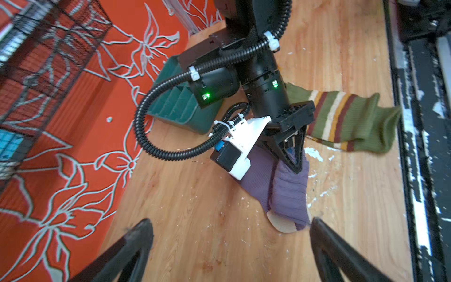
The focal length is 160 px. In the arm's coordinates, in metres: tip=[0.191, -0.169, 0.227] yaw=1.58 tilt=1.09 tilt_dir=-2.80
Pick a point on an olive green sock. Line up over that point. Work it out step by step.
Olive green sock: pixel (353, 122)
Going straight down, the gripper lands at: (299, 230)
Error right in the picture ~ 0.121 m
Error up in the picture ~ 0.145 m
Picture right, in the arm's axes = (cos(yaw), sin(yaw)) = (cos(1.58), sin(1.58)) = (-0.009, 1.000)
Picture up, in the arm's axes = (-sin(yaw), cos(yaw)) = (-1.000, -0.009)
Move = error right * picture right + error up * picture up = 0.121 * (-0.009, 1.000) + 0.145 * (-1.000, -0.009) = (-0.146, 0.120) m
Goal = tip + move = (0.191, -0.169) + (-0.146, 0.120) = (0.045, -0.049) m
Length of the move = sqrt((-0.146)**2 + 0.120**2) = 0.189 m
Already lined up (within 0.02 m)? 0.189 >= 0.02, so no
